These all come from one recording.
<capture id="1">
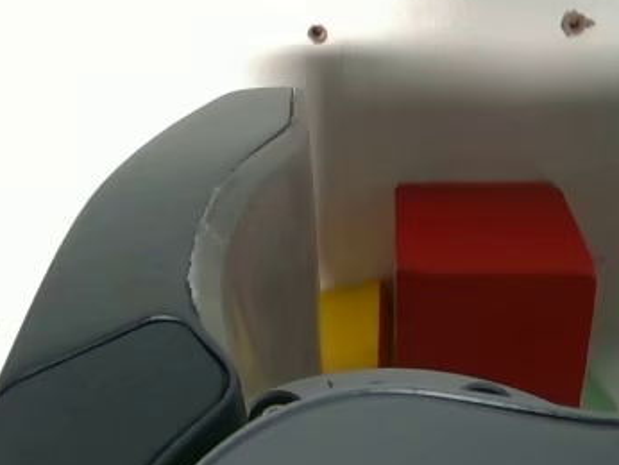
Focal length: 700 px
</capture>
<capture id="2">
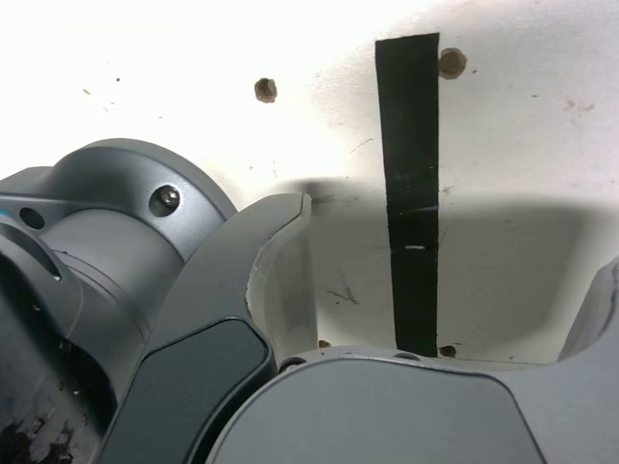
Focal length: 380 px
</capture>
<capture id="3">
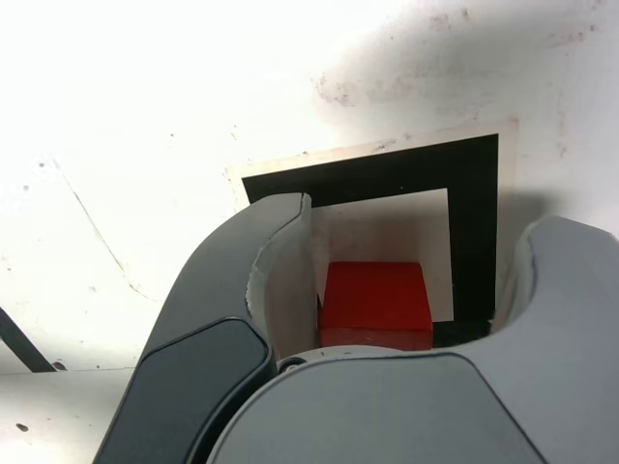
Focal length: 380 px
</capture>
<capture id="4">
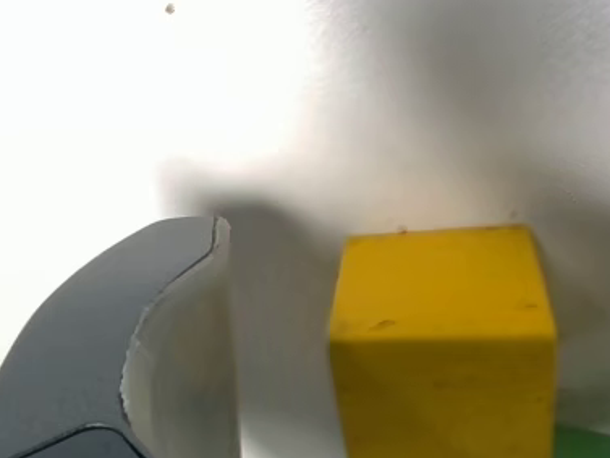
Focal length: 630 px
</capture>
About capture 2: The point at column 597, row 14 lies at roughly 10.6 cm from the camera.
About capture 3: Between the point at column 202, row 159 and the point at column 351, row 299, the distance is 8.2 cm.
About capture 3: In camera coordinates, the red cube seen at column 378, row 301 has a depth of 14.6 cm.
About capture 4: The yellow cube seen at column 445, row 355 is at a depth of 12.0 cm.
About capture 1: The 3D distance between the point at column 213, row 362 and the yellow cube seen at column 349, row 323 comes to 11.8 cm.
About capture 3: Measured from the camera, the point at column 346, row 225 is 15.9 cm away.
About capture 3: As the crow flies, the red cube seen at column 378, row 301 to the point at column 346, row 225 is 3.4 cm.
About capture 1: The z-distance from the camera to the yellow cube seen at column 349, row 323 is 18.7 cm.
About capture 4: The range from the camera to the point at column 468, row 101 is 13.6 cm.
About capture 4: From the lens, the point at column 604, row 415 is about 17.0 cm away.
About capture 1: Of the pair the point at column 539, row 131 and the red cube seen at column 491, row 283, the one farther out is the point at column 539, row 131.
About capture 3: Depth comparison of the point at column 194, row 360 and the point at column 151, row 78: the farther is the point at column 151, row 78.
